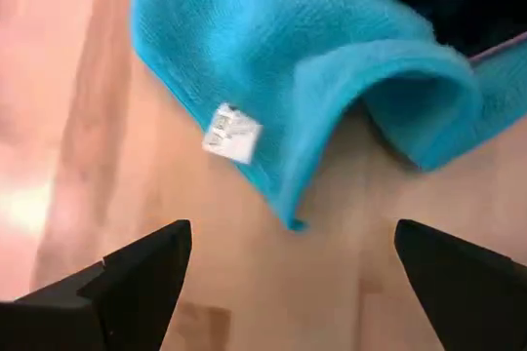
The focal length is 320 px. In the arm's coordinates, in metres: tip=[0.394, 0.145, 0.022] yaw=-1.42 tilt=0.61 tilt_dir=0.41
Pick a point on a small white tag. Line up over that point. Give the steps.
Small white tag: at (231, 134)
Spot straight below the gripper: (299, 236)
Gap right in the image ≈ -0.025 m
Gap up in the image ≈ 0.041 m
Image right, in the arm's axes = (cos(yaw), sin(yaw)) = (cos(-1.42), sin(-1.42)) = (0.150, -0.989)
Image up, in the arm's axes = (-sin(yaw), cos(yaw)) = (0.989, 0.150)
Move = gap right · image right + gap up · image up = -0.025 · (0.150, -0.989) + 0.041 · (0.989, 0.150) = (0.037, 0.031) m
Target = tip + move = (0.394, 0.145) + (0.037, 0.031) = (0.431, 0.176) m
Length of the move = √(0.037² + 0.031²) = 0.048 m
Lined up before the move (within 0.02 m)? 0.048 ≥ 0.02, so no
